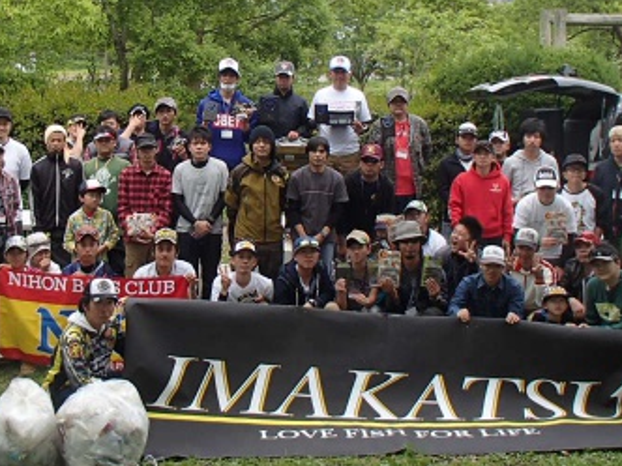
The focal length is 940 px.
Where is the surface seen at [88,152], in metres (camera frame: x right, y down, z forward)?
(-2.14, -0.77, 8.93)

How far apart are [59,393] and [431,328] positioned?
2.55 meters

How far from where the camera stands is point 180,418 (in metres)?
6.08

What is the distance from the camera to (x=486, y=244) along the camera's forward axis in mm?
8172

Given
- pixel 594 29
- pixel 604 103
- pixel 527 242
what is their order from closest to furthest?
pixel 527 242
pixel 604 103
pixel 594 29

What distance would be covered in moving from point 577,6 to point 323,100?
19.3m

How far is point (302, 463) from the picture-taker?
5.60 m

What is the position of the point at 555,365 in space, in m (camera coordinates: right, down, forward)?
(1.66, 0.90, 6.67)

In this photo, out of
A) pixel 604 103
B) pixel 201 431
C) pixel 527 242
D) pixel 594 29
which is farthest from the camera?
pixel 594 29

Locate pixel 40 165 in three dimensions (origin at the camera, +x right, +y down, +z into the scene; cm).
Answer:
(-242, -60, 825)

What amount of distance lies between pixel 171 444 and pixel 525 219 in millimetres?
3681

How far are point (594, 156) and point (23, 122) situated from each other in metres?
7.43

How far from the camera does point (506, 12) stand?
1122 inches

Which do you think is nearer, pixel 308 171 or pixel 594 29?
pixel 308 171

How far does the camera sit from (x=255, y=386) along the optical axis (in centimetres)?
638

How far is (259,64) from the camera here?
22921 millimetres

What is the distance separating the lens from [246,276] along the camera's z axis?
23.3 feet

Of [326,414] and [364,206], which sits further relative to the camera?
[364,206]

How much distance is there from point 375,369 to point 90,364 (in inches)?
75.5

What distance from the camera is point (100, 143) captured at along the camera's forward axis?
324 inches

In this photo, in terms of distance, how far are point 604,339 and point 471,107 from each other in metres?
6.69

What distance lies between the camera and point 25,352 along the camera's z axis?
7.25m

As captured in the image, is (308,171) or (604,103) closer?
(308,171)
